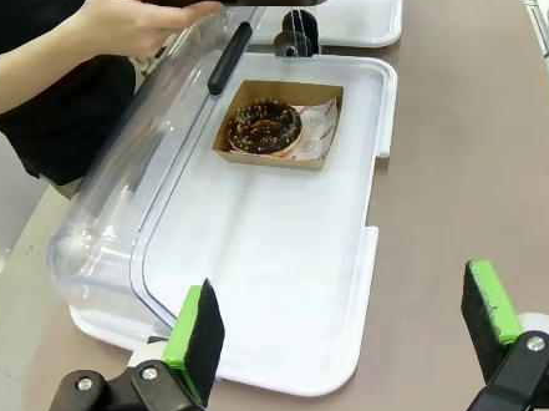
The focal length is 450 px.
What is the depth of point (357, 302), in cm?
40.5
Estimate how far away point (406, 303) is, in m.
0.42
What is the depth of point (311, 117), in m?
0.58
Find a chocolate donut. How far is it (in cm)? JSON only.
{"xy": [265, 127], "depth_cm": 56.0}
